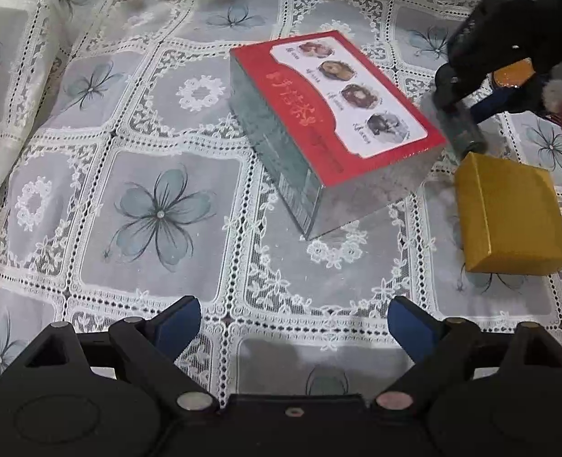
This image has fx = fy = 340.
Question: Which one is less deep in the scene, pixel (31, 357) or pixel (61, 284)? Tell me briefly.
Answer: Between pixel (31, 357) and pixel (61, 284), the one closer to the camera is pixel (31, 357).

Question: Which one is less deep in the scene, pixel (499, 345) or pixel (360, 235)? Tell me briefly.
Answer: Between pixel (499, 345) and pixel (360, 235), the one closer to the camera is pixel (499, 345).

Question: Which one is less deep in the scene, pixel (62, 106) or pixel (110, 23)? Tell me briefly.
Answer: Between pixel (62, 106) and pixel (110, 23), the one closer to the camera is pixel (62, 106).

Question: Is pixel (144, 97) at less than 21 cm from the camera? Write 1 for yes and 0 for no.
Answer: 0

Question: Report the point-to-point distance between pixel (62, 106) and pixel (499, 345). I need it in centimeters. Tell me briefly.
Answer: Pixel (499, 345) lies at a distance from pixel (62, 106) of about 37.4 cm.

